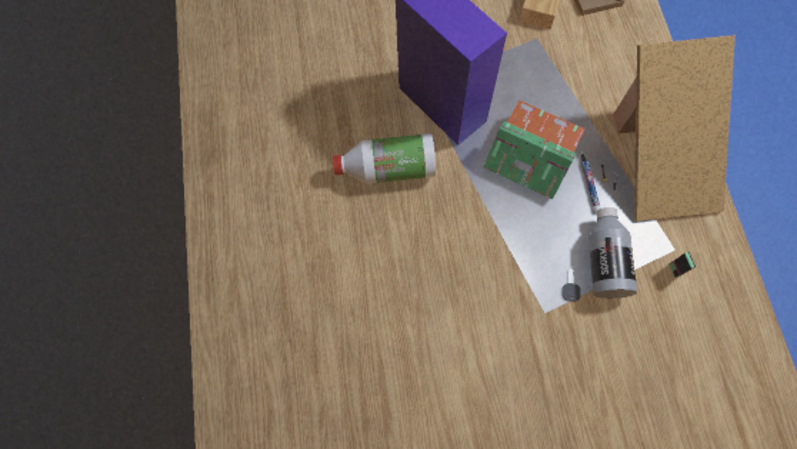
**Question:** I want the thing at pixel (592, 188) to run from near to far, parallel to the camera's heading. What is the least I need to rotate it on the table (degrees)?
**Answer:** Around 4 deg

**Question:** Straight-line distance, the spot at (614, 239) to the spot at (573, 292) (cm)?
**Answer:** Around 9.7 centimetres

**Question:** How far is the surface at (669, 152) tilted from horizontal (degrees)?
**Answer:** Around 36 deg

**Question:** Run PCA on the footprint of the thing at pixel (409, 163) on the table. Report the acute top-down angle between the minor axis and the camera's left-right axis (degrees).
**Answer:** Around 88 deg

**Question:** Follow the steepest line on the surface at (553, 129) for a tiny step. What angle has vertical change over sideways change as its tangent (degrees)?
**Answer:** Around 0 deg

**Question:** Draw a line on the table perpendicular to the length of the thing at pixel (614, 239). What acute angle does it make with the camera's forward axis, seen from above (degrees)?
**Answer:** Around 89 deg

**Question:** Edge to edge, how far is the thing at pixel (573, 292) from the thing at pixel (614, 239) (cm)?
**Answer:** Around 1.9 centimetres

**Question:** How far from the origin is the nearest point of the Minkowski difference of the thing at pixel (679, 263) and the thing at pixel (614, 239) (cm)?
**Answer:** Around 6.4 centimetres

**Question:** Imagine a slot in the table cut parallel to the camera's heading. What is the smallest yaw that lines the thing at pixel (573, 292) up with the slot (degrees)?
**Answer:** Around 9 deg

